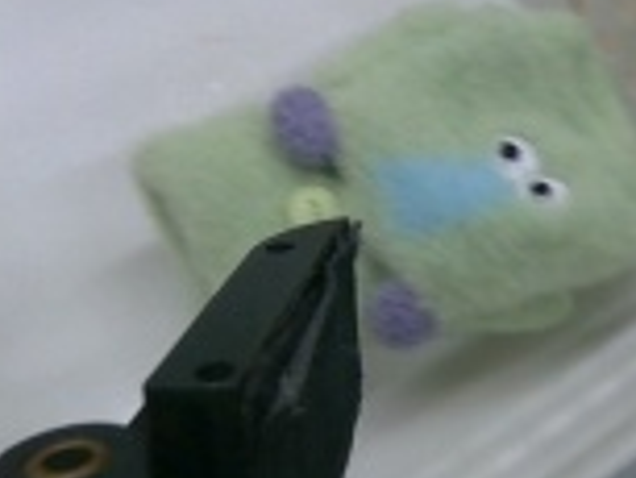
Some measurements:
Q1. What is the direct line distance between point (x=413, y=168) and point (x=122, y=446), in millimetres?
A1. Around 135 millimetres

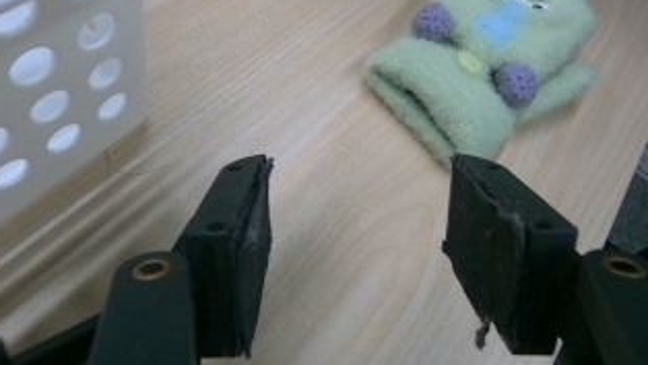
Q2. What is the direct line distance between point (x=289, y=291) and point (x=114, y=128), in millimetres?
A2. Around 71 millimetres

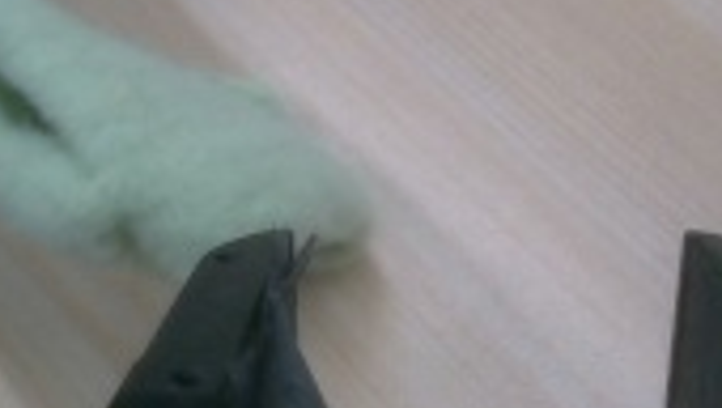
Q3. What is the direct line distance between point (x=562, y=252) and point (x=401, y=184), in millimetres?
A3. Around 35 millimetres

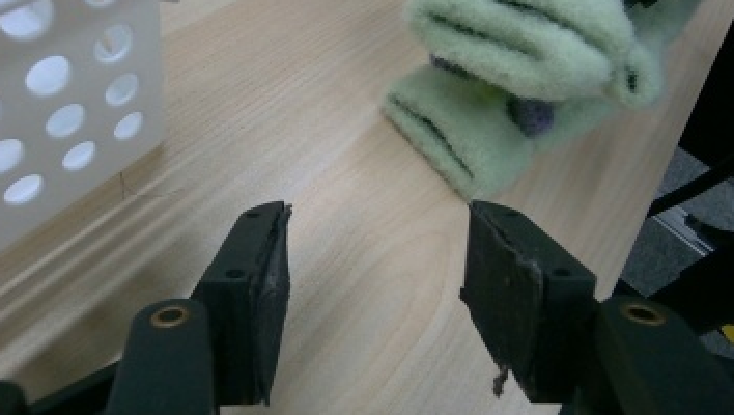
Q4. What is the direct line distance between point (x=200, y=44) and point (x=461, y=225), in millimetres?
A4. Around 120 millimetres

